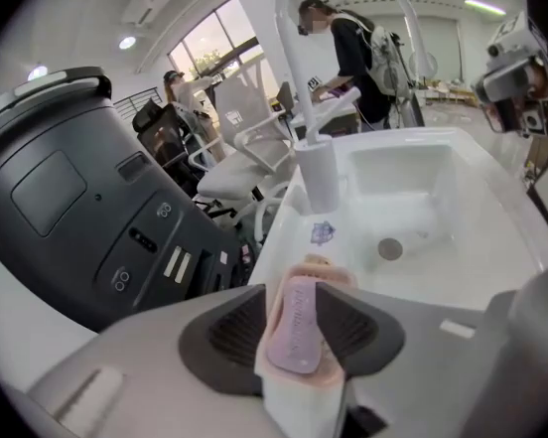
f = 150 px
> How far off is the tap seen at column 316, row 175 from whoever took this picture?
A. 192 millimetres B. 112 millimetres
A
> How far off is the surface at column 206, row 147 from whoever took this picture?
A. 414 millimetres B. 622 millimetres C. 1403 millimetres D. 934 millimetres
D
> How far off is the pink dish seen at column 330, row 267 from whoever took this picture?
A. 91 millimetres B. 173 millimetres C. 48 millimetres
B
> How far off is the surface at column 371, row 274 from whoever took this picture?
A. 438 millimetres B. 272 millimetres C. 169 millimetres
B
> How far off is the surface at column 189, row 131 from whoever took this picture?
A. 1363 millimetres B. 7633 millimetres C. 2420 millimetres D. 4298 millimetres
A
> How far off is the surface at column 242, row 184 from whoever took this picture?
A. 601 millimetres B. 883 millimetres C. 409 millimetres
A
